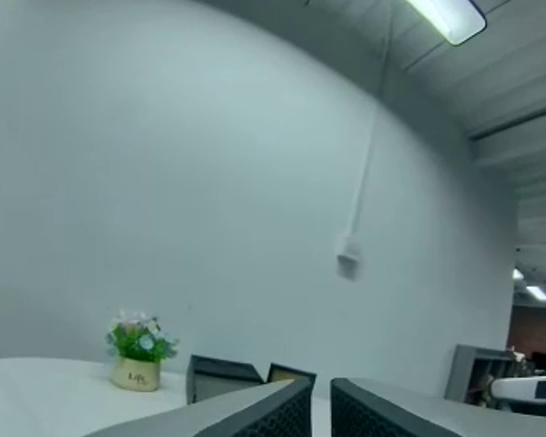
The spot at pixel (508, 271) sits 150 cm from the camera.
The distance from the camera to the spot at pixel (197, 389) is 48 cm.
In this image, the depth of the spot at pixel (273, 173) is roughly 91 cm.
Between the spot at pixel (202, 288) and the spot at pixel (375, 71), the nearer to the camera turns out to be the spot at pixel (202, 288).
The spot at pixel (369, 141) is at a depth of 111 cm.
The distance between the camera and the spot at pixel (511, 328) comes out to 305 cm.
